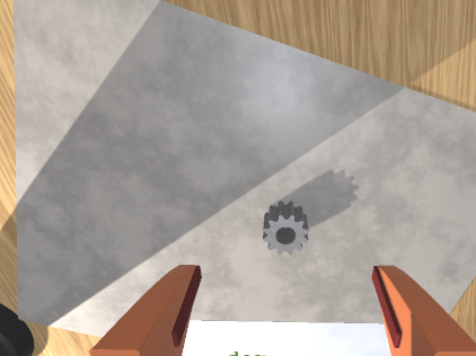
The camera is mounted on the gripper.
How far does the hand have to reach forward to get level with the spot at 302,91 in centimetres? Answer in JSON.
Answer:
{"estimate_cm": 11.8}
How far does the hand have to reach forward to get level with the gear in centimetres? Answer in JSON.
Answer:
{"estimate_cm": 10.3}
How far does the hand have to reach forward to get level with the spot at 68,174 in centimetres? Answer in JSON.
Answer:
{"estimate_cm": 11.2}
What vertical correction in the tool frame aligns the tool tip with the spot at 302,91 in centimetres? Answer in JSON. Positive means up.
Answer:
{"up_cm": 3.8}
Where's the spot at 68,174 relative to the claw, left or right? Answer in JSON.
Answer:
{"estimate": "left"}
